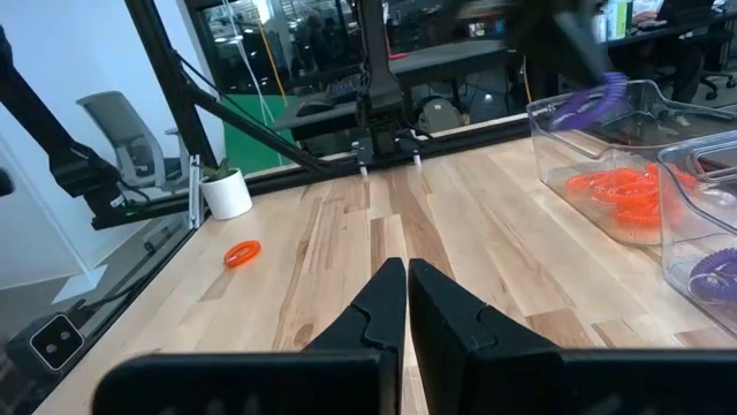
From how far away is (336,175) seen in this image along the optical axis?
758mm

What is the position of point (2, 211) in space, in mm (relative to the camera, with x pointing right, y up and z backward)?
(-2335, -17, -2348)

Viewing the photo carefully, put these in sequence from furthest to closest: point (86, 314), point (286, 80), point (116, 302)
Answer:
point (286, 80) > point (116, 302) > point (86, 314)

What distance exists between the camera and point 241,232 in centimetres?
61.5

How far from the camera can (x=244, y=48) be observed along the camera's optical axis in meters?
3.296

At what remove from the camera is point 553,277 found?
0.346 meters

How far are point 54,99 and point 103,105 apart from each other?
0.421 meters

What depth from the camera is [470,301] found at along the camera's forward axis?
7.7 cm

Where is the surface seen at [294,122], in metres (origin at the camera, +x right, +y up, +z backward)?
(-0.212, 0.233, -1.018)

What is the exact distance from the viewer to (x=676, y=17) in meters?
2.059

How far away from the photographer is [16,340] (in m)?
0.359

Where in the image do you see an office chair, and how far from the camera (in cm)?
[121, 137], 236.8 cm

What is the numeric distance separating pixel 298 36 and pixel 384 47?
117.99 inches

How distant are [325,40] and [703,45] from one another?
8.826ft

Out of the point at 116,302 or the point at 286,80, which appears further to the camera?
the point at 286,80

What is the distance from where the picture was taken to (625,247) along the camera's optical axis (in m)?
0.362

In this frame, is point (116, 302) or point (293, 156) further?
point (293, 156)

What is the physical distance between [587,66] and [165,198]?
2.587 ft
